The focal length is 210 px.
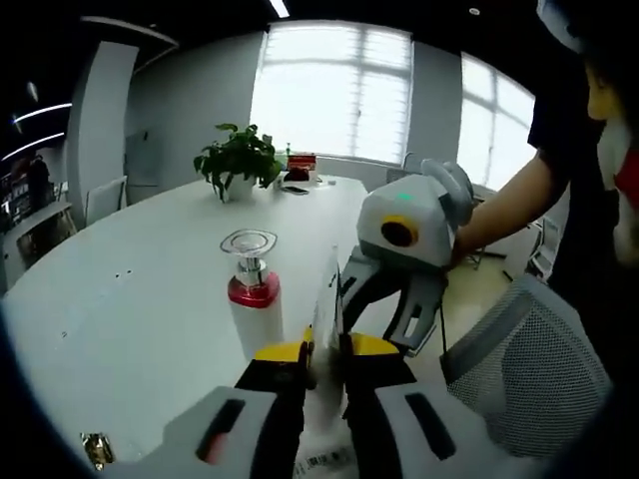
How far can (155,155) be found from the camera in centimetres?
211.6

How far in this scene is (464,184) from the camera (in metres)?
0.122

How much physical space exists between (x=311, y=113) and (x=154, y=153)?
7.578 ft

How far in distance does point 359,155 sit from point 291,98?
102.6 centimetres

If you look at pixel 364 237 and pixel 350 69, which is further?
pixel 350 69

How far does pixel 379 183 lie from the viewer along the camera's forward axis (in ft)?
7.346

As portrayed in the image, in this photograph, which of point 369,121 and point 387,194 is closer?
point 387,194

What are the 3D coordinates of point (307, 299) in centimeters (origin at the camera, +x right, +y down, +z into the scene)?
(-2.9, 10.2, 34.0)

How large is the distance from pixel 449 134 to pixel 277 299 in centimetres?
261.7

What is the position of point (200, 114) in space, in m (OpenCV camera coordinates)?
(-1.552, -1.555, 1.954)

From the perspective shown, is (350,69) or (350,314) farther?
(350,69)

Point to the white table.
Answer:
[130,289]

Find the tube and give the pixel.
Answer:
(329,289)

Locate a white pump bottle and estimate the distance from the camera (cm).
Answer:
[252,298], 15.0 cm

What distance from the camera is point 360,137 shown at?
2.098 meters

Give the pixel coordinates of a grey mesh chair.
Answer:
(519,369)

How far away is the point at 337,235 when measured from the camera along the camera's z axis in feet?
1.978

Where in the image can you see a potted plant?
[238,160]

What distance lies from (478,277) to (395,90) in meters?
2.315

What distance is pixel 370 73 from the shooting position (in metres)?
1.780

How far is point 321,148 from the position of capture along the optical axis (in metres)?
2.178

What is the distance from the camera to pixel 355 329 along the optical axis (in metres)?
0.284
